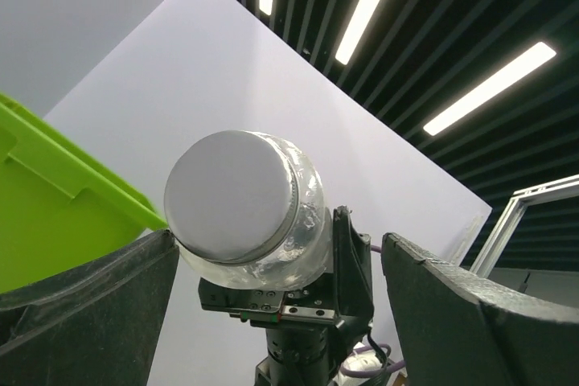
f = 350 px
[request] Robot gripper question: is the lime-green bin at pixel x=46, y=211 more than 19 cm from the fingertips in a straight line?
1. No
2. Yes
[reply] 2
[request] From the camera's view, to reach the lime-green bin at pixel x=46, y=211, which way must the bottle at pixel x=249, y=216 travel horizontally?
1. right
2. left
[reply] 2
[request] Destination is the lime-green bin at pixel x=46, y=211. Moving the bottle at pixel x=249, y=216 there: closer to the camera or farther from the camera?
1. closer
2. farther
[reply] 2
